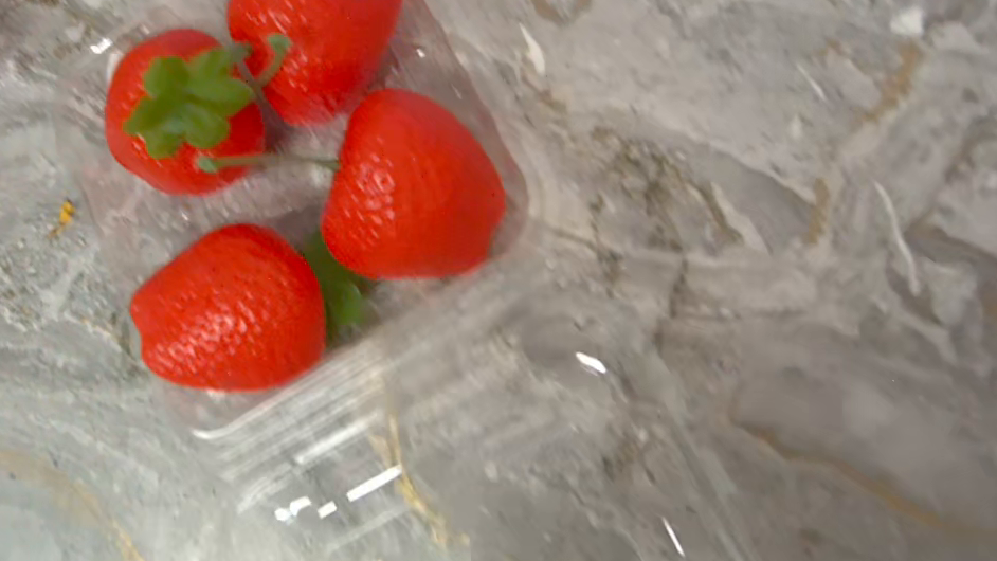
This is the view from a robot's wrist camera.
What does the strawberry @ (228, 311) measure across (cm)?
around 4.3 cm
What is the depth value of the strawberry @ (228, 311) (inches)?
around 6.3 in
